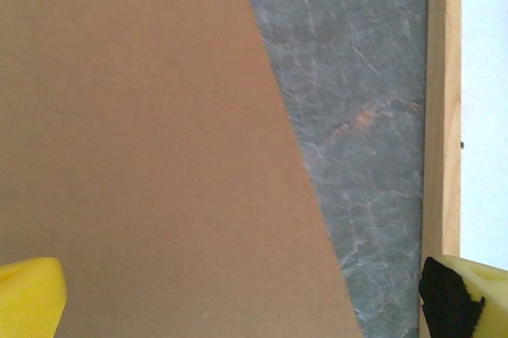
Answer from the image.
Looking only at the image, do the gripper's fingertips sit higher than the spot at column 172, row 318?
yes
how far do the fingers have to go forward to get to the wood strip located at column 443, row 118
0.149 meters
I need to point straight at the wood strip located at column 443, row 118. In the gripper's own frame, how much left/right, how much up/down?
0.126 meters to the right and 0.020 meters down
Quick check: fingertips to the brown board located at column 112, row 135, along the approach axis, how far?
0.080 meters
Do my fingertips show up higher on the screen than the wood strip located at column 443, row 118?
no
